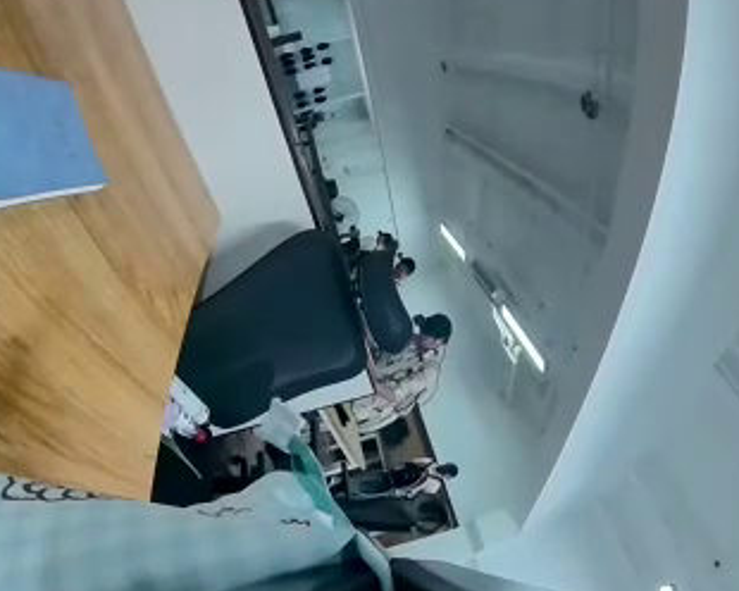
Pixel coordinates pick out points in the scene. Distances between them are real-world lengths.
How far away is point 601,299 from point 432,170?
4.827m

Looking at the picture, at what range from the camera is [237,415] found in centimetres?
102.6

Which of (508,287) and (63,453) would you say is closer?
(63,453)

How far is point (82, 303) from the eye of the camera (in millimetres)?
325

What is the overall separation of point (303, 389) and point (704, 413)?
9.733 ft

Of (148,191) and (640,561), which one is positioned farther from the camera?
(640,561)

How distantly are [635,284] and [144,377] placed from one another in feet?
5.534

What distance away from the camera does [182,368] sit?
0.864 m

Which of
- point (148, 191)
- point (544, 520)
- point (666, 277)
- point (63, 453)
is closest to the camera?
point (63, 453)

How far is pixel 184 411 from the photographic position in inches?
34.23

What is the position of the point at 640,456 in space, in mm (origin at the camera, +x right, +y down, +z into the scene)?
(2644, 1440, 2703)

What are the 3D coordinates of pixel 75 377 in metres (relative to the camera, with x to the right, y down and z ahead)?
(-0.278, 0.063, 0.281)

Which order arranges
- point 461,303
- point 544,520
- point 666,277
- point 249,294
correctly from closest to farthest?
1. point 249,294
2. point 666,277
3. point 544,520
4. point 461,303

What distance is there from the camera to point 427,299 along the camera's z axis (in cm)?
553.7

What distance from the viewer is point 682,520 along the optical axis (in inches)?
83.63

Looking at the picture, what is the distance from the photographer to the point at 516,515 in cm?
335.3

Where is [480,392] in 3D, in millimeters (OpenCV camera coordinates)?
(1527, 1290, 4645)

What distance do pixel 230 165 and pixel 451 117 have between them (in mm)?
5424

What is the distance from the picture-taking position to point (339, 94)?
5450 mm

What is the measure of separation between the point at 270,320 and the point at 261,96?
0.511m

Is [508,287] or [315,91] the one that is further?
[315,91]

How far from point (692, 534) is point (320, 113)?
22.533ft

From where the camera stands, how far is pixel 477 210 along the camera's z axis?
5378 mm
